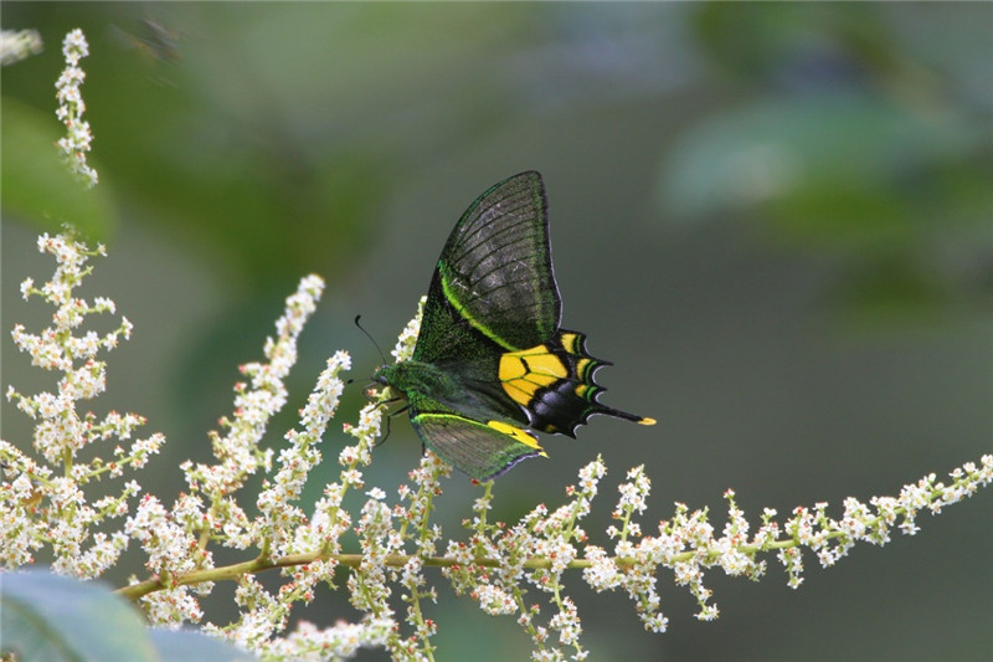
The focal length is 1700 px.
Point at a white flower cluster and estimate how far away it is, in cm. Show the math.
Location: (75, 109)
Endpoints: (70, 32), (80, 180)
Apparent size = √((80 − 70)² + (180 − 32)²) = 148 px
Actual size ≈ 3.6 cm
Depth = focal length × actual size / apparent size = 1700 × 3.6 / 148 = 41.4 cm
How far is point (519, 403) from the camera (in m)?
0.478
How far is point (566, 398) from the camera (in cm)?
47.5
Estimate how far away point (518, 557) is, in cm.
43.0
